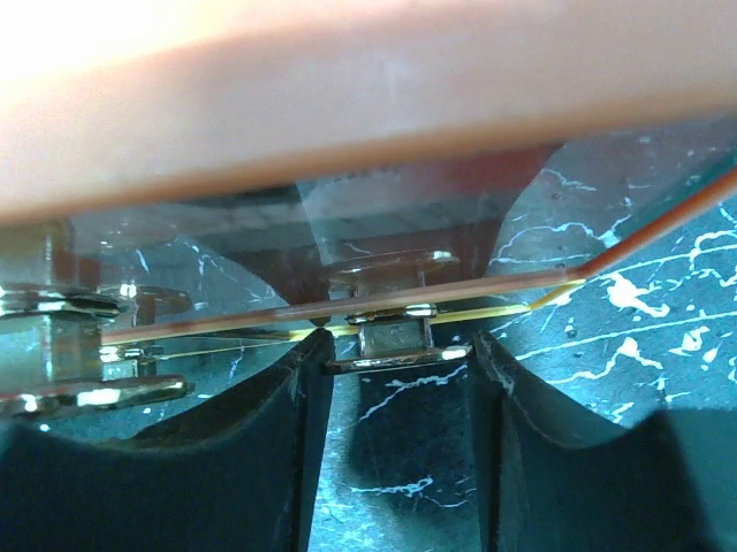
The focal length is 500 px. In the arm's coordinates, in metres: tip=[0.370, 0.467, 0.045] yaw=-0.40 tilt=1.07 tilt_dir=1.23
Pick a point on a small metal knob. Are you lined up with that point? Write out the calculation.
Small metal knob: pixel (395, 339)
Going straight down, the gripper lands at: (399, 340)
Offset right in the image ≈ 0.000 m
Offset up in the image ≈ -0.001 m
Image right, in the arm's axes = (cos(yaw), sin(yaw)) = (cos(-0.40), sin(-0.40)) = (0.921, -0.389)
Image up, in the arm's axes = (-sin(yaw), cos(yaw)) = (0.389, 0.921)
Move = offset right × image right + offset up × image up = 0.000 × (0.921, -0.389) + (-0.001) × (0.389, 0.921) = (0.000, -0.001) m
Target = tip + move = (0.370, 0.467) + (0.000, -0.001) = (0.370, 0.466) m
Length of the move = √(0.000² + (-0.001)²) = 0.001 m
Lined up (within 0.02 m)? 0.001 < 0.02, so yes
